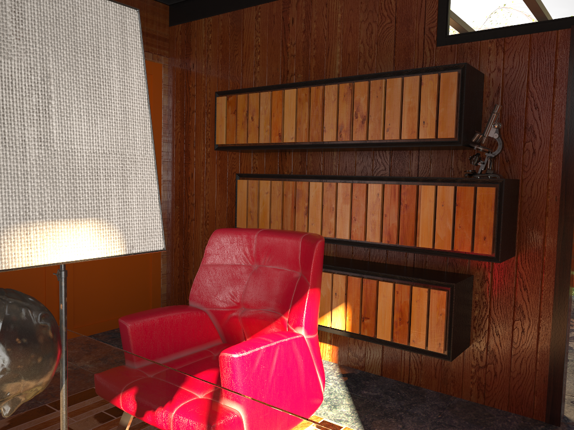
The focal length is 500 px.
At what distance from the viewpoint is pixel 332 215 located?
2794 mm

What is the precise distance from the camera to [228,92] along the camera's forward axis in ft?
10.7

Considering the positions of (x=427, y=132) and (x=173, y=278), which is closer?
(x=427, y=132)

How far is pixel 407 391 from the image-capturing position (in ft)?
9.17

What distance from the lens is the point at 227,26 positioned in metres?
3.62

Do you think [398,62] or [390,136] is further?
[398,62]

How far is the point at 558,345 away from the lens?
2.42 metres

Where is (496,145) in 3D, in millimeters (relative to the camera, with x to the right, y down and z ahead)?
(1079, -356, 2554)

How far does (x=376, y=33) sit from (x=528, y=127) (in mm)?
1031

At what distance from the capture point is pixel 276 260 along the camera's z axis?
211cm

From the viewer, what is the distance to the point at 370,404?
2623mm

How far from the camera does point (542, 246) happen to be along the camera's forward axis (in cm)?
245

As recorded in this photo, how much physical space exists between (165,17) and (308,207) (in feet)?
7.10

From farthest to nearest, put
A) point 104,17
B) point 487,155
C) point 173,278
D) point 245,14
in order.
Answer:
1. point 173,278
2. point 245,14
3. point 487,155
4. point 104,17

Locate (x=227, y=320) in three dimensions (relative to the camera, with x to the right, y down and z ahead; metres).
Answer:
(-0.25, 0.45, 2.11)

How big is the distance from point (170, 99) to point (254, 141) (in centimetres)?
129

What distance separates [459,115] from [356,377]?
1.62 meters

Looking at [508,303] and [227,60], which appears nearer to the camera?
[508,303]

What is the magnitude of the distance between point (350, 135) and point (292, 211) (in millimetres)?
576

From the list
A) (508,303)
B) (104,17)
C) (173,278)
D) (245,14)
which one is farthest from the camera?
(173,278)

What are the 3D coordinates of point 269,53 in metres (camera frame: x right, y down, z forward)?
(-0.12, -1.11, 3.41)

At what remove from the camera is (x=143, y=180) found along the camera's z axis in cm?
56

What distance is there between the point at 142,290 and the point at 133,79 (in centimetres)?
365
